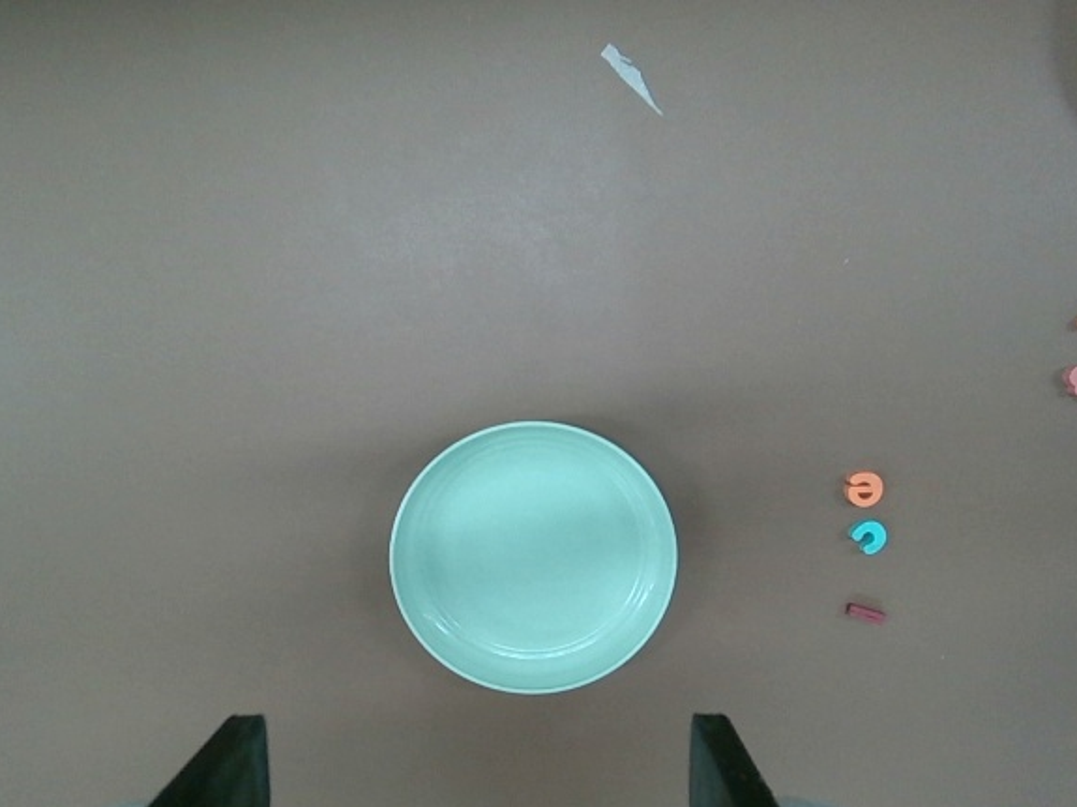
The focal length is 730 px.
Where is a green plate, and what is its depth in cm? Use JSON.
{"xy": [534, 553], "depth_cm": 52.0}
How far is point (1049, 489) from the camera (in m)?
0.519
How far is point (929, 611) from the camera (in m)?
0.537
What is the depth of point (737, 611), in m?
0.536
